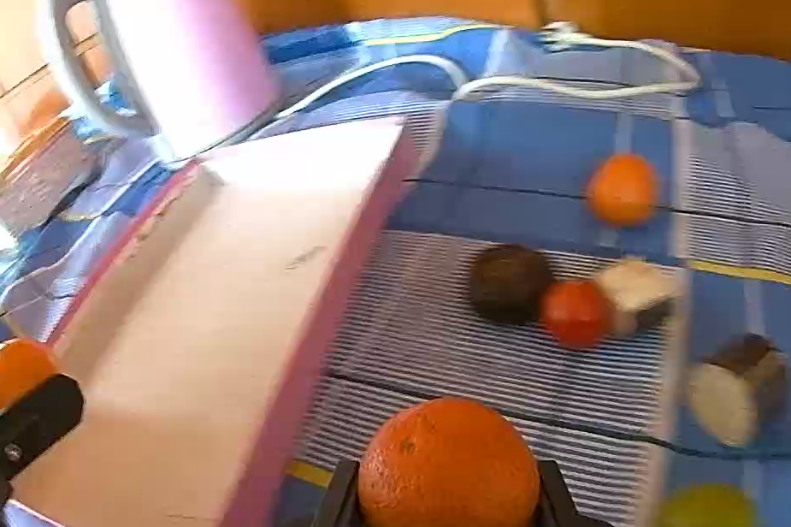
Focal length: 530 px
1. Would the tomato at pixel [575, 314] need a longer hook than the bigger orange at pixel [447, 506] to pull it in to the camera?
yes
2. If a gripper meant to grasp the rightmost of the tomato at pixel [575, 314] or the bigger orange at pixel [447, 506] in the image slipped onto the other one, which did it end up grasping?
the bigger orange
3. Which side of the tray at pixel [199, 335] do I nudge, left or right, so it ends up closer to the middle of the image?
left
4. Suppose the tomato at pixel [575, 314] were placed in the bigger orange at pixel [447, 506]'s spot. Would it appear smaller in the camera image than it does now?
no
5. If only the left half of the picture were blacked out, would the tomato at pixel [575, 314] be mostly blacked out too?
no
